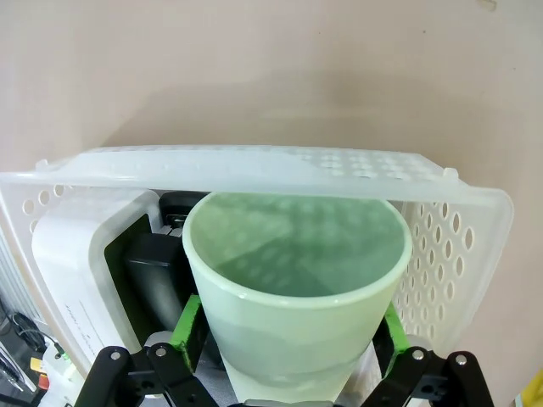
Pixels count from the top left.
Query: Which has more distance from the camera: the surface at (x=182, y=145) or the cup at (x=298, y=253)?
Result: the surface at (x=182, y=145)
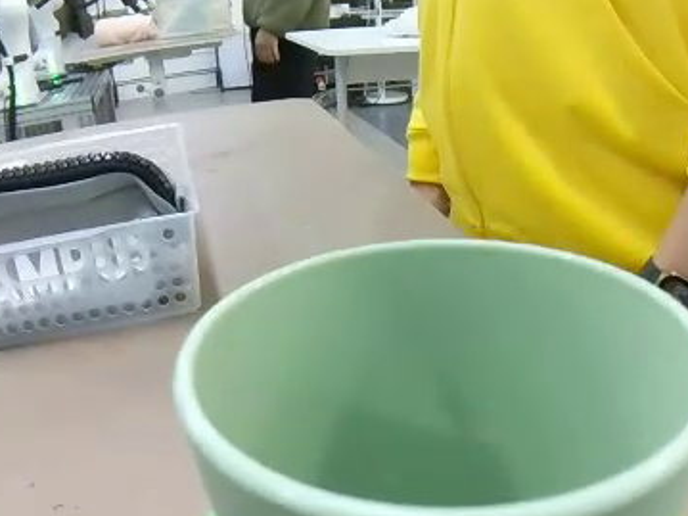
Query: Which has more distance from the camera: the surface at (x=64, y=102) or the cup at (x=451, y=449)?
Result: the surface at (x=64, y=102)
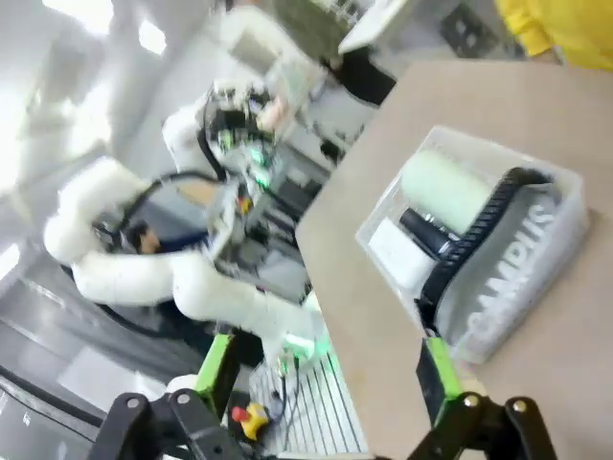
Query: Which has more distance from the camera: the surface at (x=32, y=248) or the basket at (x=488, y=146)?
Result: the surface at (x=32, y=248)
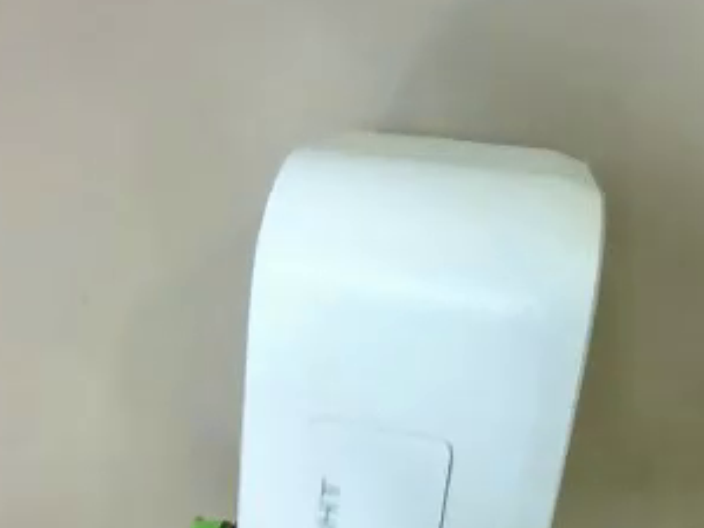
Query: Which has more distance from the camera: the surface at (x=522, y=31) or the surface at (x=425, y=428)?
Result: the surface at (x=522, y=31)
